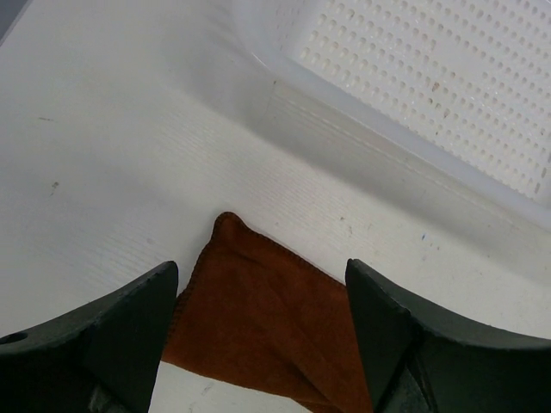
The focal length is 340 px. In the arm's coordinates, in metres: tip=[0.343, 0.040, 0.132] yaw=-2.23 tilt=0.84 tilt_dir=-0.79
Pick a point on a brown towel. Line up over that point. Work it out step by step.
Brown towel: pixel (263, 322)
Where the gripper would land: (246, 238)
Gap right in the image ≈ 0.013 m
Gap up in the image ≈ -0.067 m
Image right, in the arm's axes = (cos(yaw), sin(yaw)) = (cos(-2.23), sin(-2.23)) = (-0.612, -0.790)
Image up, in the arm's axes = (-sin(yaw), cos(yaw)) = (0.790, -0.612)
Move = gap right · image right + gap up · image up = 0.013 · (-0.612, -0.790) + (-0.067) · (0.790, -0.612) = (-0.061, 0.031) m
New position = tip + move = (0.343, 0.040) + (-0.061, 0.031) = (0.282, 0.071) m
Length of the move = √((-0.061)² + 0.031²) = 0.068 m
Lined up before the move (within 0.02 m)? 0.068 ≥ 0.02, so no
